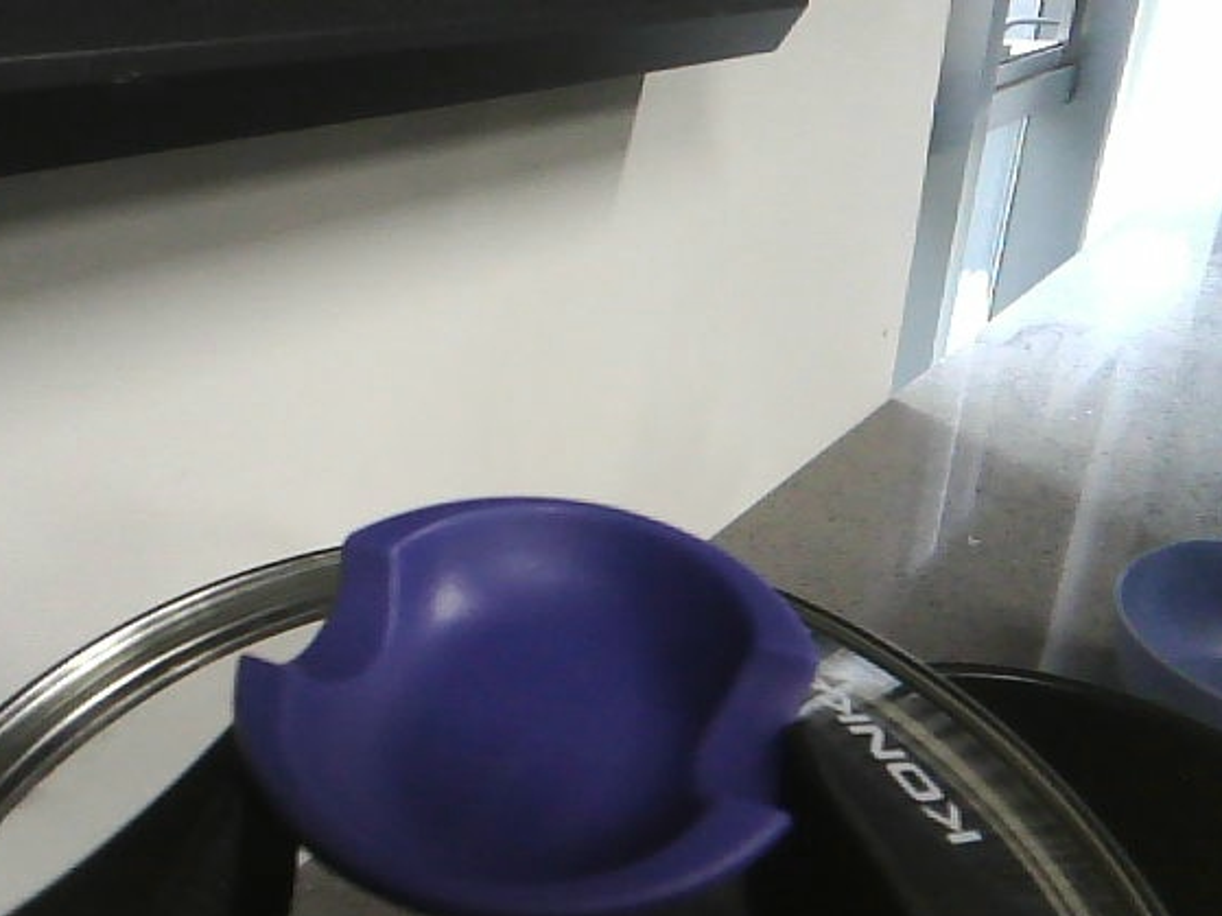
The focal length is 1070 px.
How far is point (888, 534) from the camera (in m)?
0.677
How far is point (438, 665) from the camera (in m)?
0.124
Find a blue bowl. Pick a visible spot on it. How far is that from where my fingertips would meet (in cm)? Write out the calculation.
Where the fingertips would meet: at (528, 787), depth ~ 11.6 cm
Blue bowl: at (538, 705), depth ~ 12.1 cm
Forward = object depth - fingertip depth = 12.1 - 11.6 = 0.5 cm
Right of the fingertips ~ 0.1 cm
Down from the fingertips ~ -0.8 cm
Straight-line distance = sqrt(forward**2 + right**2 + down**2) = sqrt(0.5**2 + 0.1**2 + (-0.8)**2) = 0.9 cm
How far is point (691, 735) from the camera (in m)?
0.114
